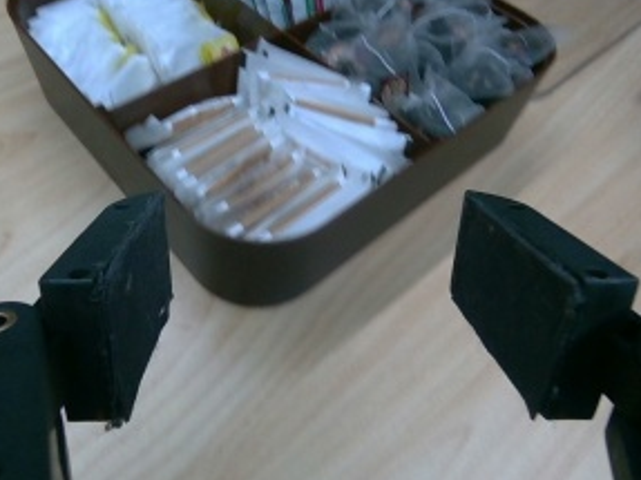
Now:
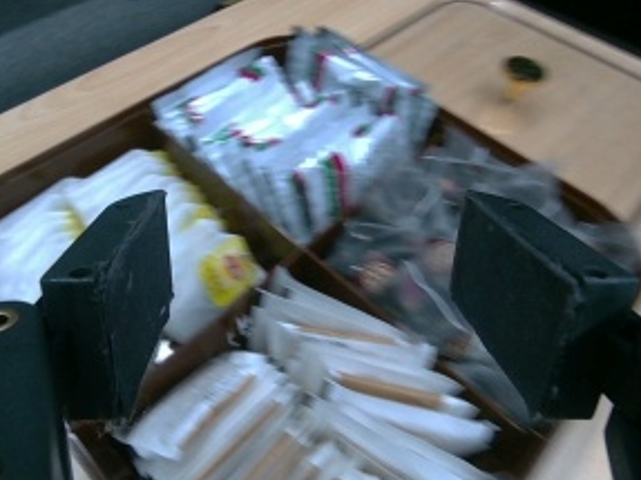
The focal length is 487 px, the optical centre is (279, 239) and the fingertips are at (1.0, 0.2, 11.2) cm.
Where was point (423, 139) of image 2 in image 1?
out of view
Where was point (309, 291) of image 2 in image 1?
[282, 52]
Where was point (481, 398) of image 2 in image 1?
[403, 124]
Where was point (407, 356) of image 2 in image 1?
[351, 95]
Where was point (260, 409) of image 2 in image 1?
[235, 117]
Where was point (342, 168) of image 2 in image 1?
out of view
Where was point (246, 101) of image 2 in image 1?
out of view
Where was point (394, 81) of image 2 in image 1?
out of view
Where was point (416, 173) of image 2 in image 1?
out of view
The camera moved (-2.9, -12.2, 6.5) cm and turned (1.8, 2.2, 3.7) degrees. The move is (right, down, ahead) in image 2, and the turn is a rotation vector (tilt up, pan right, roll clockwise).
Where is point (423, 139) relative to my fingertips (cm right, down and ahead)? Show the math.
In image 1: out of view, so can't triangulate
Estimated depth ≈ 28.4 cm
Right of the camera = (x − centre x) × depth / focal length = (423 − 279) × 28.4 / 487 = 8.4 cm
Down from the camera = (y − centre y) × depth / focal length = (139 − 239) × 28.4 / 487 = -5.8 cm
From the fingertips = (right, down, depth) − fingertips = (8.4, -5.8, 28.4) − (1.0, 0.2, 11.2) = (7.4, -6.0, 17.2) cm
Is that point where the fingertips would close? no
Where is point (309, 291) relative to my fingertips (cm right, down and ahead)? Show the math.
In image 1: (282, 52)
Lens distortion: small
With the camera's turn undone = (282, 52) rotated by (-1.8, -2.2, -3.7) degrees = (252, 70)
Shift in y = 70 − 291 = -221 px
Pixels from centre = 70 − 239 = -169 px
Depth = (focal length × move down − pixels from centre × move ahead) / shift = (487 × (-12.2) − (-169) × 6.5) / (-221) = (-5941.4 − (-1098.5)) / (-221) = -4842.9 / (-221) = 21.9 cm
Right of the camera = (x − centre x) × depth / focal length = (309 − 279) × 21.9 / 487 = 1.3 cm
Down from the camera = (y − centre y) × depth / focal length = (291 − 239) × 21.9 / 487 = 2.3 cm
From the fingertips = (right, down, depth) − fingertips = (1.3, 2.3, 21.9) − (1.0, 0.2, 11.2) = (0.3, 2.1, 10.7) cm
Is that point where the fingertips would close? no
